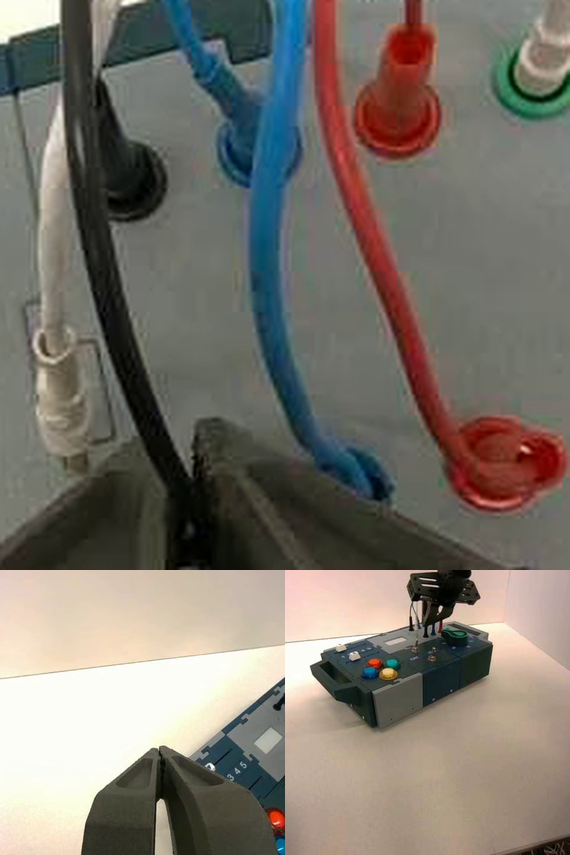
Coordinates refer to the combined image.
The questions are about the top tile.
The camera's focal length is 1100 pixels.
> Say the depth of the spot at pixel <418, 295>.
Close to 0.177 m.
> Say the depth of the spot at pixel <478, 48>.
Close to 0.184 m.
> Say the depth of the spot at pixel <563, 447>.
Close to 0.171 m.
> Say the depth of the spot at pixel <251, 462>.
Close to 0.122 m.
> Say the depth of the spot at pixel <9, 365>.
Close to 0.178 m.
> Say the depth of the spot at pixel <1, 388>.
Close to 0.177 m.
